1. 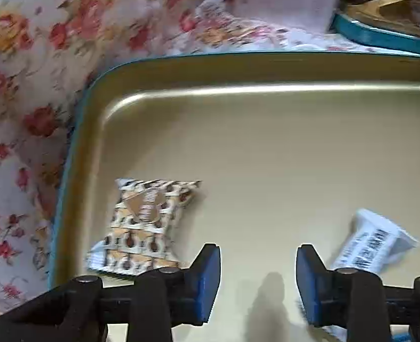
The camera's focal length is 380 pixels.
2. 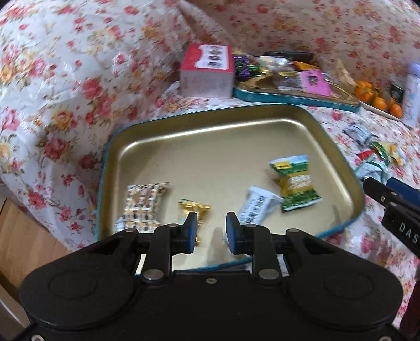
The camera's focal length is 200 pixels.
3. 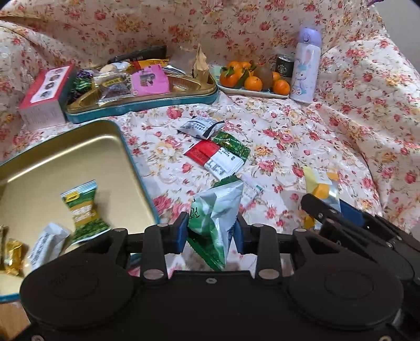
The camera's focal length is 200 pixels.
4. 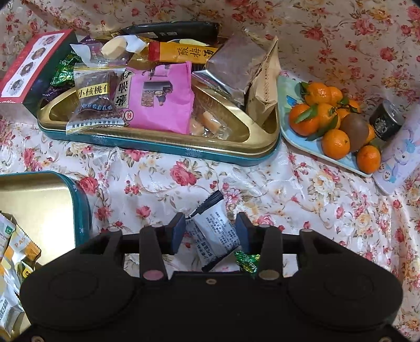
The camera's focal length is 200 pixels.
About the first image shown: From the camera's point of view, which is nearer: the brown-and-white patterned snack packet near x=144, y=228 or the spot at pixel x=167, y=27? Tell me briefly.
The brown-and-white patterned snack packet near x=144, y=228 is nearer the lens.

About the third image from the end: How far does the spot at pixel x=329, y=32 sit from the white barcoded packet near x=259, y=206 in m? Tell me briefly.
The distance is about 0.474 meters.

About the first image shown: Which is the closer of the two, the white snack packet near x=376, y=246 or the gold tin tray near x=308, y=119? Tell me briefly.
The white snack packet is closer.

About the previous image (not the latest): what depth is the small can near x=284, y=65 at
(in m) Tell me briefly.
Roughly 0.430 meters from the viewpoint.

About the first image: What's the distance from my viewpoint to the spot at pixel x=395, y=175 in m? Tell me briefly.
Estimated at 0.242 meters.

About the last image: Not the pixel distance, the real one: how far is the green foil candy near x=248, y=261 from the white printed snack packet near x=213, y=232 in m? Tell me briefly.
It comes to 0.044 meters.

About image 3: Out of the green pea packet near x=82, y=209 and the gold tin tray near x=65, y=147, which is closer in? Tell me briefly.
The green pea packet, I think.

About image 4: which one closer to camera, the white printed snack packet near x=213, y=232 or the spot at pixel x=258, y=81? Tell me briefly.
Looks like the white printed snack packet near x=213, y=232.

